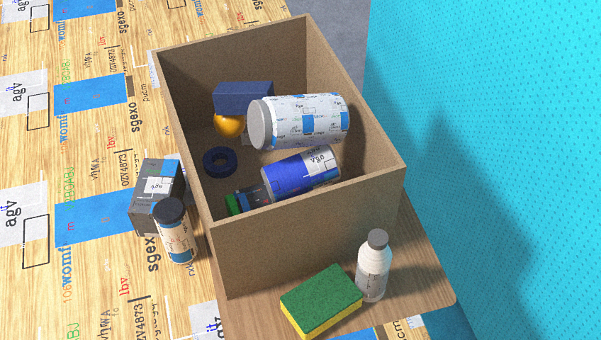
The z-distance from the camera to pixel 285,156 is 115.1 cm.
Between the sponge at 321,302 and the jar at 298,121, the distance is 28.7 cm.
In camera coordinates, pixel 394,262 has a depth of 100.1 cm.
